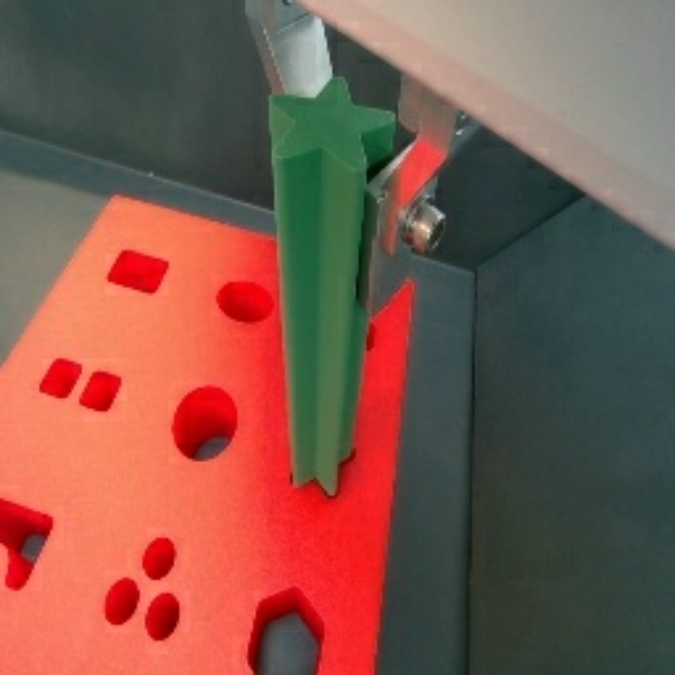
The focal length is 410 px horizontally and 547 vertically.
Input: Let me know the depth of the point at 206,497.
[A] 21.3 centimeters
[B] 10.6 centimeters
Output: A
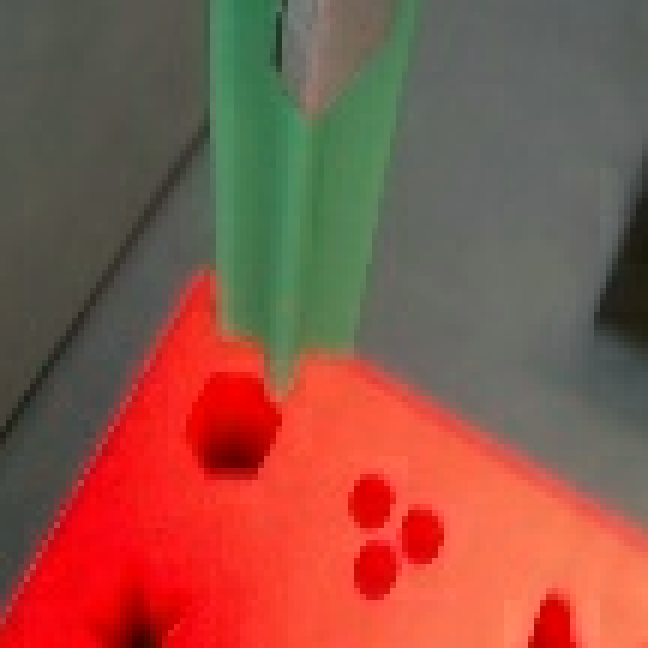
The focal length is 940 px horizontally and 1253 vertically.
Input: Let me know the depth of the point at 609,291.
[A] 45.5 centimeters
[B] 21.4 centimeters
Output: A
